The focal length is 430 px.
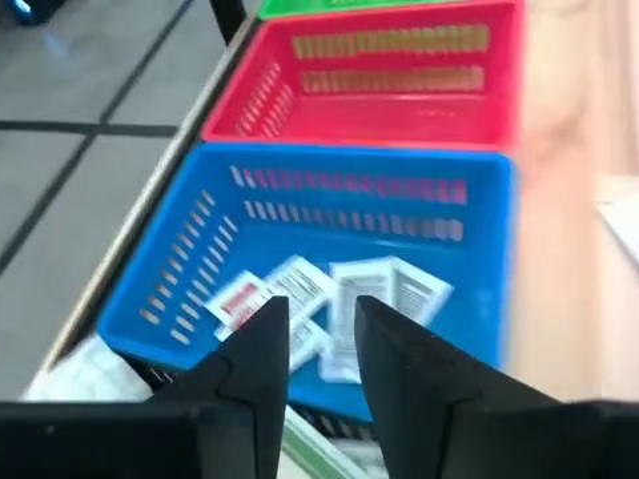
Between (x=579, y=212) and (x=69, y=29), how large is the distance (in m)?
3.11

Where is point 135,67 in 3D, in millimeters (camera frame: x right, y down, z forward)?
(-920, -860, 2081)

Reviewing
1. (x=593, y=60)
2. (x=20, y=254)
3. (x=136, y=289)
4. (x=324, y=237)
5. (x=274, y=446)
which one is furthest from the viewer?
(x=20, y=254)

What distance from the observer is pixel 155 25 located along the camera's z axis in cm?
227.5

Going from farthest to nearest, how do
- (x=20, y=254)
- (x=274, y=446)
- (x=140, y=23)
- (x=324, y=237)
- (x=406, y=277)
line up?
(x=140, y=23)
(x=20, y=254)
(x=324, y=237)
(x=406, y=277)
(x=274, y=446)

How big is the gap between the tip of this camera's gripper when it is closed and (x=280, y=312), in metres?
0.02

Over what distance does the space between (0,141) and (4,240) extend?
72.1 centimetres

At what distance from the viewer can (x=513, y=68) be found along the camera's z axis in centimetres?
20.8

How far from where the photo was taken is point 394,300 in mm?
209

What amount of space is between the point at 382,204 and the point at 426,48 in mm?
114

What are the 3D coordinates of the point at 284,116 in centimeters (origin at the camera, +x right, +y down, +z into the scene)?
(-2.5, -8.5, 29.7)

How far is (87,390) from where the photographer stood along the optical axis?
0.513 feet

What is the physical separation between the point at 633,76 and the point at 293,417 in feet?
0.89

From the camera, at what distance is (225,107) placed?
24.2 centimetres

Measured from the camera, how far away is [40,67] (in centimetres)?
234.6

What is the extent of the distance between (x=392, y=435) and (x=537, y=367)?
131mm

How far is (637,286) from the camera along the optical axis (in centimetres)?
19.6

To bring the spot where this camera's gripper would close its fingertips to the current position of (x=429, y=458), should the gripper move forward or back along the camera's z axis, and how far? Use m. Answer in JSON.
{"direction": "back", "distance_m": 0.043}

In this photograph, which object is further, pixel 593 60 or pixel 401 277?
pixel 593 60

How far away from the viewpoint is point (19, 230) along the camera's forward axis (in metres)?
1.61

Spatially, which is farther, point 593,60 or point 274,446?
point 593,60

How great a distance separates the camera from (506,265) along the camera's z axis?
0.15 m

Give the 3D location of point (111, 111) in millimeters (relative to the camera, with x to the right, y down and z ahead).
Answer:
(-958, -591, 1911)

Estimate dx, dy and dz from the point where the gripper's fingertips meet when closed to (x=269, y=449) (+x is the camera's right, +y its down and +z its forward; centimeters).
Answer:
(-1.0, 1.6, -3.8)

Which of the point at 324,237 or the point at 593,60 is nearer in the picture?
the point at 324,237

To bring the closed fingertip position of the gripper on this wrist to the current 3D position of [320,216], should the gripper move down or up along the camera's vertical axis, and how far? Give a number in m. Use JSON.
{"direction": "up", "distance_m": 0.033}

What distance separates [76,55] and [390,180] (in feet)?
8.92
